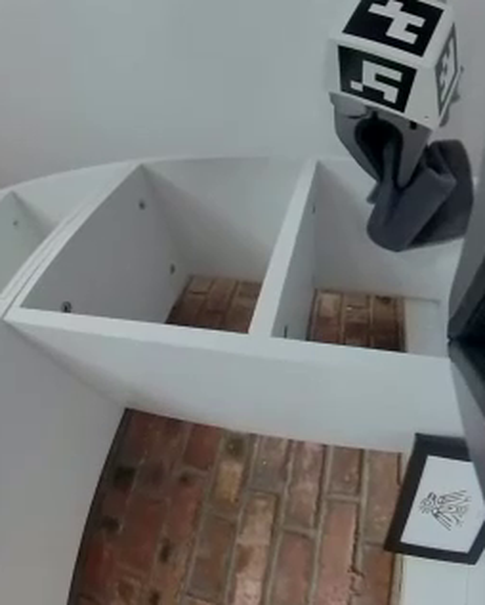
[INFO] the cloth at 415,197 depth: 27.6 centimeters
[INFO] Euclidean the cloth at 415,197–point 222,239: 30.1 centimeters
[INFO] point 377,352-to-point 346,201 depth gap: 19.8 centimeters
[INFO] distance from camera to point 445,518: 19.9 centimeters
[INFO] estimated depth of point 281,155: 34.5 centimeters
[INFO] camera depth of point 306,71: 47.9 centimeters
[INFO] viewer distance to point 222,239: 48.1 centimeters
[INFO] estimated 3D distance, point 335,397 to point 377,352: 5.9 centimeters
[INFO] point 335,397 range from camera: 19.9 centimeters
